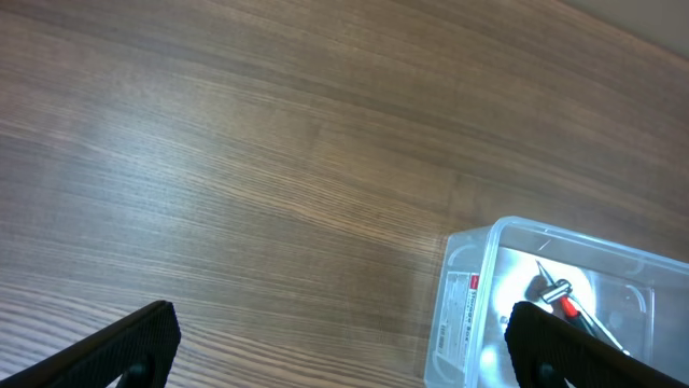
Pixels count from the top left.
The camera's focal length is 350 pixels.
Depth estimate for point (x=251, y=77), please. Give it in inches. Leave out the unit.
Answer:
14.1
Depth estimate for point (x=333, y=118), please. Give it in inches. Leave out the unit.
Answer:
14.6
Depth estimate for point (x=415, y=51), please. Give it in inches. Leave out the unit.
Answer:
15.9
